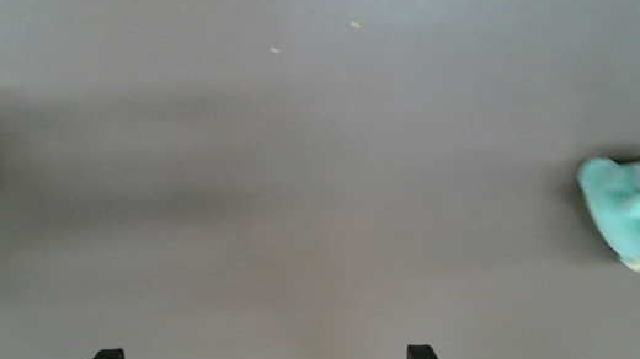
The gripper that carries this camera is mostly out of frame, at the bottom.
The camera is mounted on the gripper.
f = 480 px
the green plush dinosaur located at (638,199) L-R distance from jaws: right 32.2 centimeters
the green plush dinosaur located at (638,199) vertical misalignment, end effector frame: up 1.3 centimeters
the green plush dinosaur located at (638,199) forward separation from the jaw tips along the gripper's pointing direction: 26.5 centimeters
